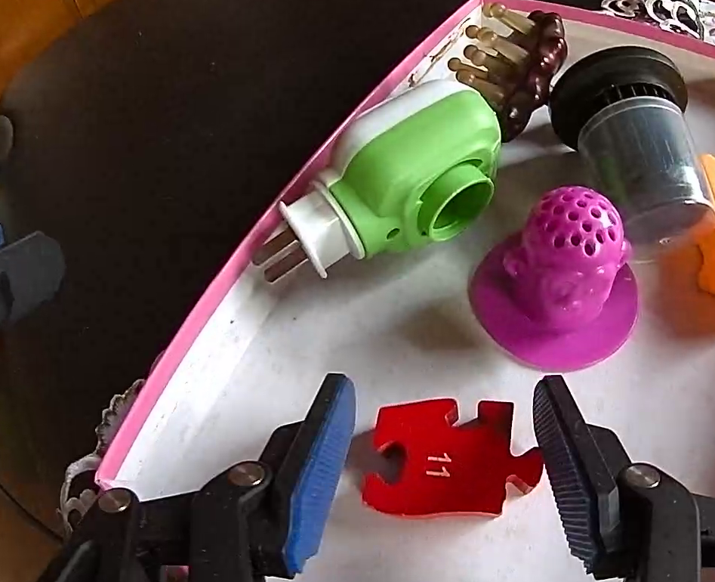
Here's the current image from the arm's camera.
Prompt: Compare the spot at 426,487 with the spot at 137,96: which one is closer to the camera? Return JSON.
Response: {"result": "spot at 426,487"}

Prompt: depth from camera for the spot at 527,473
[cm] Return JSON.
Response: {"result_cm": 10.8}

Prompt: The spot at 146,36 and the spot at 346,193: which one is nearer to the camera? Return JSON.
Response: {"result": "spot at 346,193"}

Prompt: How far away from the viewer does the spot at 570,193 sit? [cm] Return JSON.
Response: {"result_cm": 11.5}

Prompt: How far back from the lens is the spot at 69,244? [cm] Return JSON.
Response: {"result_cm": 23.1}

Prompt: Compute the norm of the vector from the spot at 69,244 to the spot at 426,487. [cm] Return JSON.
Response: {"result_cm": 23.3}

